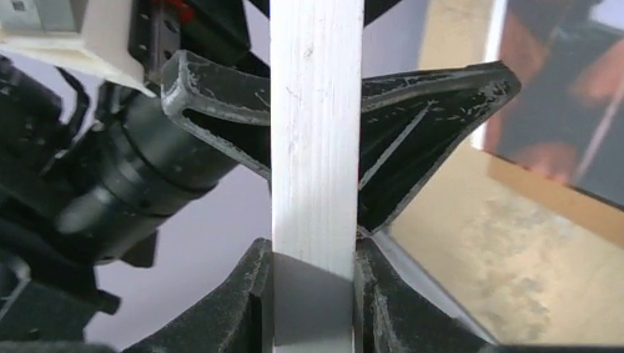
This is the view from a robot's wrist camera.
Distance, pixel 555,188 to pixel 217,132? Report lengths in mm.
Around 357 mm.

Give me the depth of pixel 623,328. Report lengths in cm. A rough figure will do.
Around 39 cm.

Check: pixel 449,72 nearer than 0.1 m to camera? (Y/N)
N.

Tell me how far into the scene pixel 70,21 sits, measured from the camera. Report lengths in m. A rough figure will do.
Around 0.17 m.

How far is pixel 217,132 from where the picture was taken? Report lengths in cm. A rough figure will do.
Around 16 cm.

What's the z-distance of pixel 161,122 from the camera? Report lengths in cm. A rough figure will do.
Around 22 cm.

